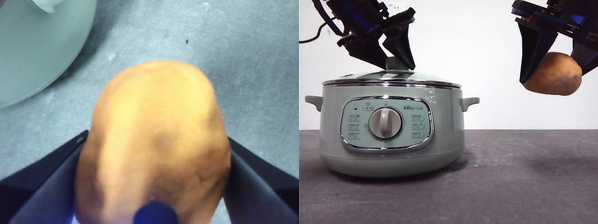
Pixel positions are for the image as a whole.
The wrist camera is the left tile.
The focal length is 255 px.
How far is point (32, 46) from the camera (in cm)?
20.4
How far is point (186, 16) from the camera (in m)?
0.291
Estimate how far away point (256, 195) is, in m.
0.088
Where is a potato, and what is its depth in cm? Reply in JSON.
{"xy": [155, 145], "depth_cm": 8.0}
